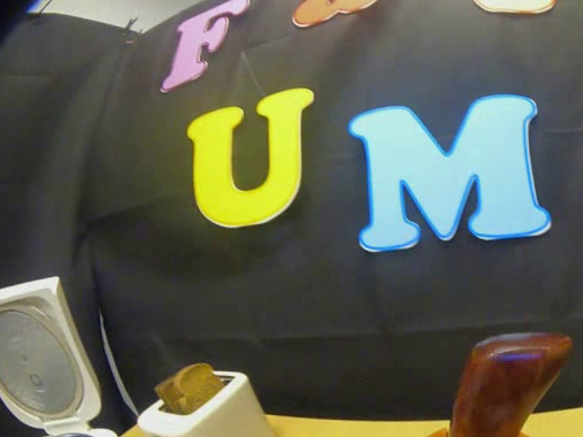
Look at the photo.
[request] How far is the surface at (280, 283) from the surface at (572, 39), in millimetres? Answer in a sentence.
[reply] The surface at (572, 39) lies at a distance from the surface at (280, 283) of about 818 mm.
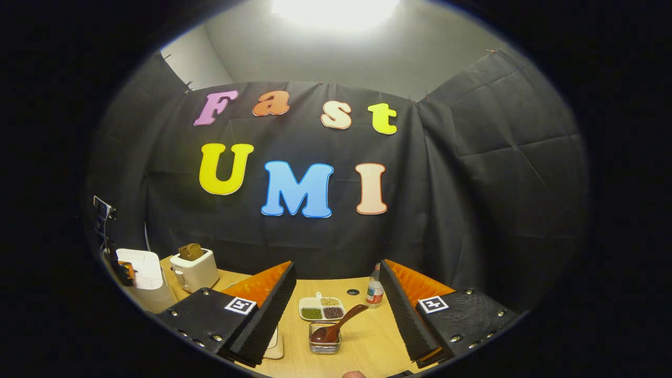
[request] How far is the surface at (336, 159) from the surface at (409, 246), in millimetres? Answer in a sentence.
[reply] The surface at (409, 246) lies at a distance from the surface at (336, 159) of about 653 mm.
